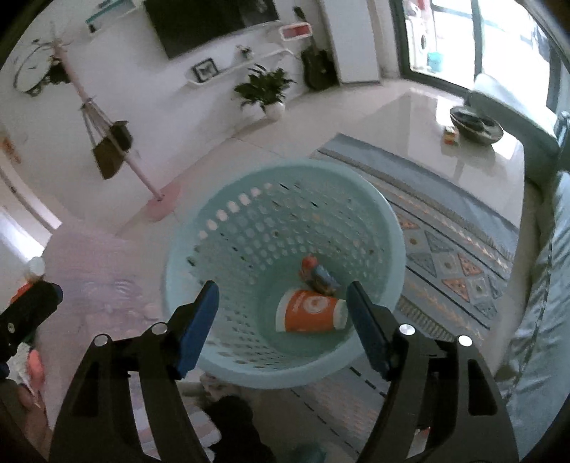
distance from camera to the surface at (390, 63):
5.8 ft
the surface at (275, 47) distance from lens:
4.9 ft
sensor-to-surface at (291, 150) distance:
4.6 ft
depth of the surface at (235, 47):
4.3 ft
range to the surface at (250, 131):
5.7 ft
